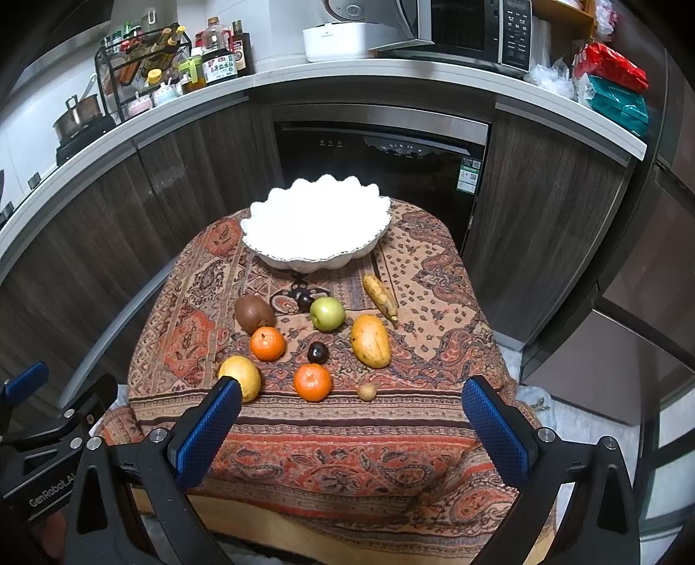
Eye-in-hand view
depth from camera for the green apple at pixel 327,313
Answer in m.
0.362 m.
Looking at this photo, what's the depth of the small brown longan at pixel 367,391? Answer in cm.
It's about 30.3 cm away.
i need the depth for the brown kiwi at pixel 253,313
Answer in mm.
Roughly 358 mm from the viewpoint.
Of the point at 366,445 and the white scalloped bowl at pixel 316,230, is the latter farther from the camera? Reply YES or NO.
YES.
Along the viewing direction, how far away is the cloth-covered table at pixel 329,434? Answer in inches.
Around 11.3 in.
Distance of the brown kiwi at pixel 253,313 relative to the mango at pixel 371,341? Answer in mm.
167 mm
